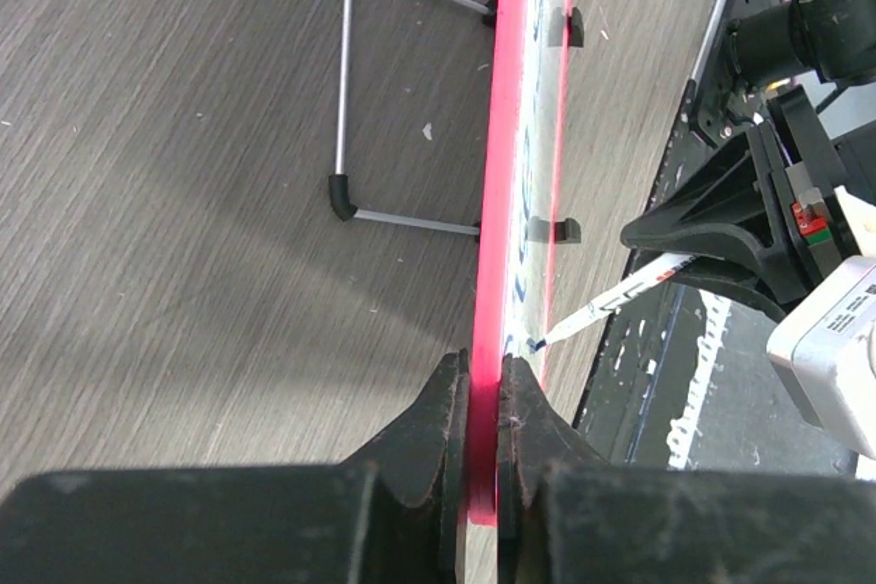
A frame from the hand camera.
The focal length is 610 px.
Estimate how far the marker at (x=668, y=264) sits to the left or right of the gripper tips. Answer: Best guess: 8.6 centimetres right.
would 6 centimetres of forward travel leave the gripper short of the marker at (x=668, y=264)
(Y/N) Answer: Y.
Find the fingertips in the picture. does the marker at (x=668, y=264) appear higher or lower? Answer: The marker at (x=668, y=264) is higher in the picture.
